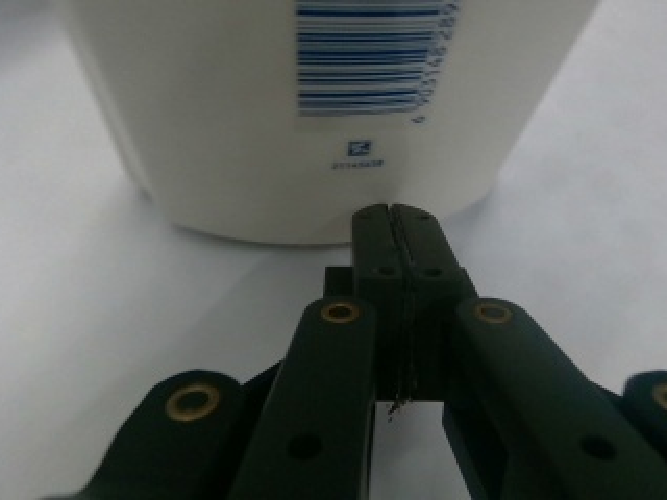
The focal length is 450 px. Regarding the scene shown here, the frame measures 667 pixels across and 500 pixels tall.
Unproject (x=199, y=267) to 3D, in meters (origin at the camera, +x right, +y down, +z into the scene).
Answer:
(-0.034, 0.005, 0.119)

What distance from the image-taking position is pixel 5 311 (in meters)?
0.11

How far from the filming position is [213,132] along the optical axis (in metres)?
0.09

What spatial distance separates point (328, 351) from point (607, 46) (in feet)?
0.56

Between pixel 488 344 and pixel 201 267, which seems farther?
pixel 201 267

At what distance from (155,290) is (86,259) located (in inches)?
0.78

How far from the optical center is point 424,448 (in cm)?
10.3

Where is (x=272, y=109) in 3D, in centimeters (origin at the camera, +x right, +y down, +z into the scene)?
(-1.1, -2.6, 8.4)

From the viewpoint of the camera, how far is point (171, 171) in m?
0.10

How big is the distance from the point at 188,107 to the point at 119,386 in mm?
65

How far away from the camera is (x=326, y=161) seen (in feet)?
0.32

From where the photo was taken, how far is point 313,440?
0.171 ft

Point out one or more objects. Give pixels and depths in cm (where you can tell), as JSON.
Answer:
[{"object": "bottle", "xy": [232, 103], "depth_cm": 8.3}, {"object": "blue barcode", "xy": [374, 57]}]

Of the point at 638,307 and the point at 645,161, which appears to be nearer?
the point at 638,307

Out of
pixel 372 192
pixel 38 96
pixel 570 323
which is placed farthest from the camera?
pixel 38 96

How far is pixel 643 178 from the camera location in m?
0.14

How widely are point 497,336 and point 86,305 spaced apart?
9.6 cm

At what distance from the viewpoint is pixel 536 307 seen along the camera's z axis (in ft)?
0.39
